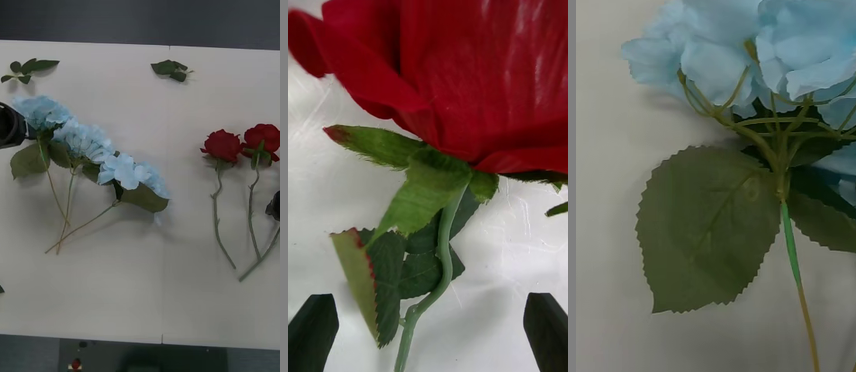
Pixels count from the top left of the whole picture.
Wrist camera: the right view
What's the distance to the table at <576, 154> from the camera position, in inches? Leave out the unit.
8.3
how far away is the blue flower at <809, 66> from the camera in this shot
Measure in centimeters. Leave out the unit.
14.2
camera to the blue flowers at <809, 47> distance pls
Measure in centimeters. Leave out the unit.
13.8
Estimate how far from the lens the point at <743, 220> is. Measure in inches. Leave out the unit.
8.4
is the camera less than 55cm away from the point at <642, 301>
yes
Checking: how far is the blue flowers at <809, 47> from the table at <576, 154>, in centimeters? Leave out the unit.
14.6
